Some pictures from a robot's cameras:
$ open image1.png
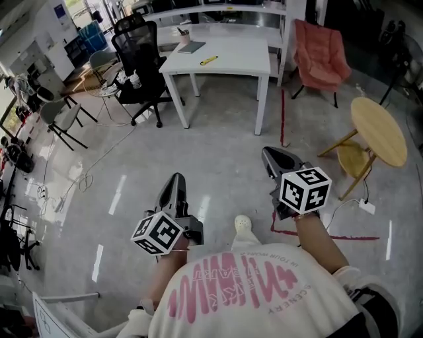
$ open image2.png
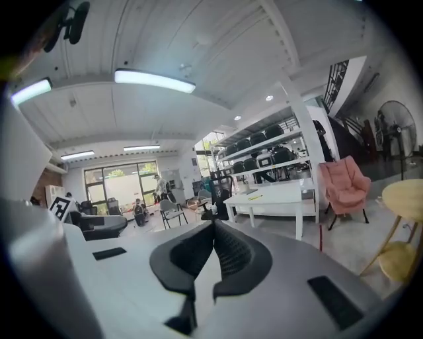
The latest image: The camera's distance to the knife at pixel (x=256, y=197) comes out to 1.07 m.
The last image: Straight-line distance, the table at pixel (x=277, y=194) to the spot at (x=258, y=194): 0.25 m.
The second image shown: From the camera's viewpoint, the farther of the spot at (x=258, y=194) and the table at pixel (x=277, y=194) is the spot at (x=258, y=194).
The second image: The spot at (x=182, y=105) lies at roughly 2.35 m from the camera.
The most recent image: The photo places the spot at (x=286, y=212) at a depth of 1.78 m.
